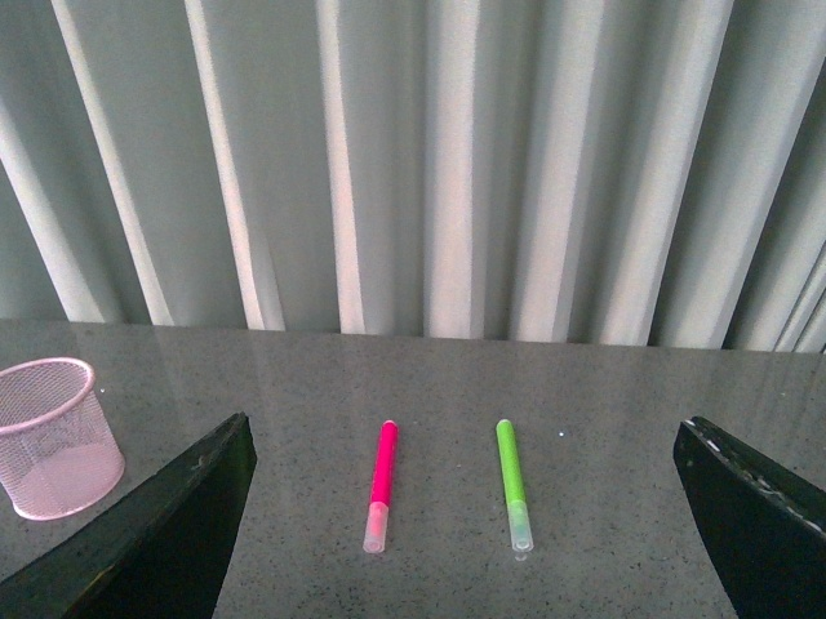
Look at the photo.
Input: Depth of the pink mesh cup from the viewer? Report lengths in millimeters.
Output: 381
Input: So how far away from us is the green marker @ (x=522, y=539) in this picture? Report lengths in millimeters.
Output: 383
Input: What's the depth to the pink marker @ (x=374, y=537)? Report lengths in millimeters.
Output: 384
